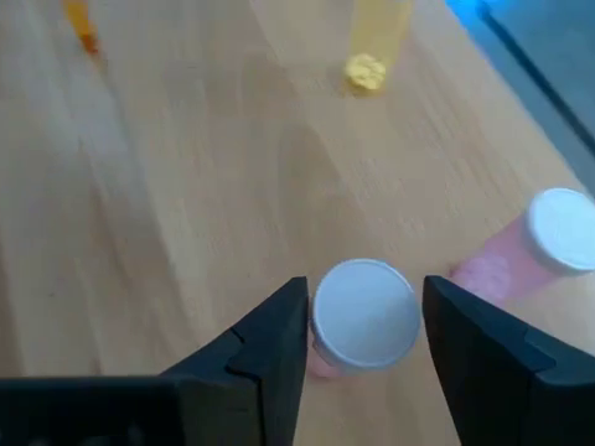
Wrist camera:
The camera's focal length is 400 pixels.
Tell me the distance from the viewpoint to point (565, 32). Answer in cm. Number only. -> 175.2
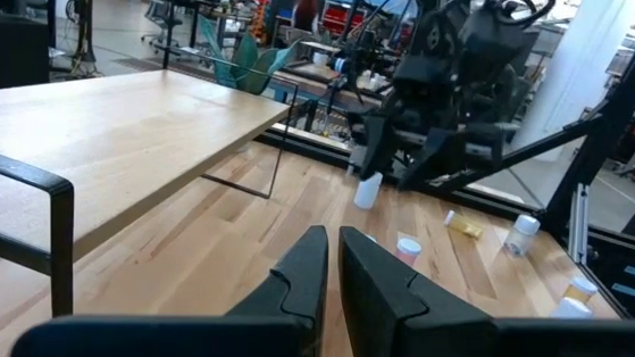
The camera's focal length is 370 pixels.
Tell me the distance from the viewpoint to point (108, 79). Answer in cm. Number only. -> 40.2
